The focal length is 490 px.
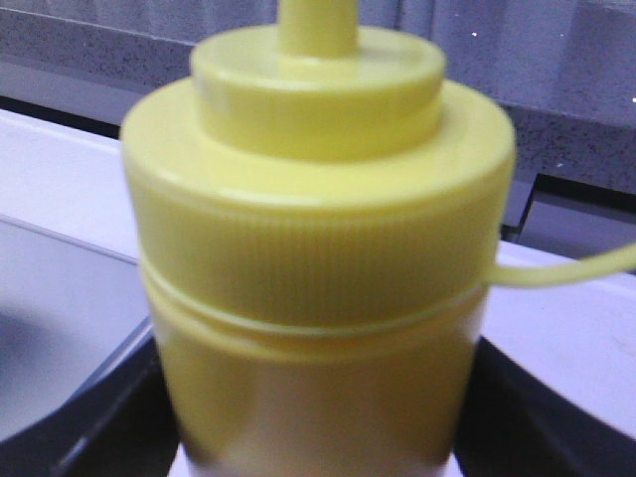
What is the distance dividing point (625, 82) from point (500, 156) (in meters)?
0.332

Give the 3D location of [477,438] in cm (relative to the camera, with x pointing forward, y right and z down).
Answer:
(8.5, 2.8, 3.7)

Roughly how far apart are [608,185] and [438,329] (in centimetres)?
26.8

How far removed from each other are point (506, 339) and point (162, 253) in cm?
24.2

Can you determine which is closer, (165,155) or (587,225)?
(165,155)

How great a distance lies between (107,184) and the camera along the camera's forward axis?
37.1cm

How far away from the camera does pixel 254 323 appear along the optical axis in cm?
6.3

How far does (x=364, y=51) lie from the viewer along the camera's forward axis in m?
0.067

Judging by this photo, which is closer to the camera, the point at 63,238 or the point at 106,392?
the point at 106,392

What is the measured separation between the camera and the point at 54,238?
0.254 m

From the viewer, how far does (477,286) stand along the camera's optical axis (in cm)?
8.0

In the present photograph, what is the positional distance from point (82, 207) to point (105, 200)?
0.052ft

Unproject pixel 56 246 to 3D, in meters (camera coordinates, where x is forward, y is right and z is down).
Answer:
(0.248, -0.130, 0.010)

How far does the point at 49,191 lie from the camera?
0.358m

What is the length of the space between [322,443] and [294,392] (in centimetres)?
1.1

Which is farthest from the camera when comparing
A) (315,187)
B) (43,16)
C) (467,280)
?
(43,16)

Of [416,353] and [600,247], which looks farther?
[600,247]

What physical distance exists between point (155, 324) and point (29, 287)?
180mm

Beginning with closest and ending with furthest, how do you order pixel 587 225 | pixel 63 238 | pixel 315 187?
pixel 315 187, pixel 63 238, pixel 587 225

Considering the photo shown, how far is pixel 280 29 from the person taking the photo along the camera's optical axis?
0.065 m

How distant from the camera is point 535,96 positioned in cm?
30.1

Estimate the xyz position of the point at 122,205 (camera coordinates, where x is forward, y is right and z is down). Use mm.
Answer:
(348, -136, -15)

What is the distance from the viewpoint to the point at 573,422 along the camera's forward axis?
7.3 centimetres
